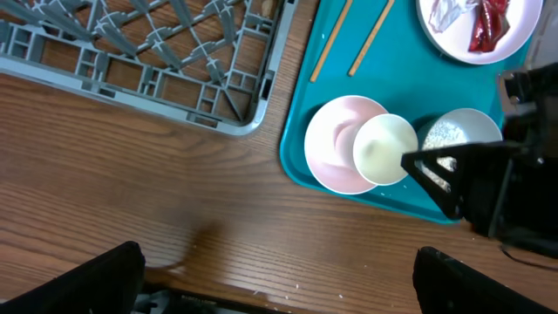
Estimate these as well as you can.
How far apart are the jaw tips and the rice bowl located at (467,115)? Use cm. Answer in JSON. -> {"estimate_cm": 38.2}
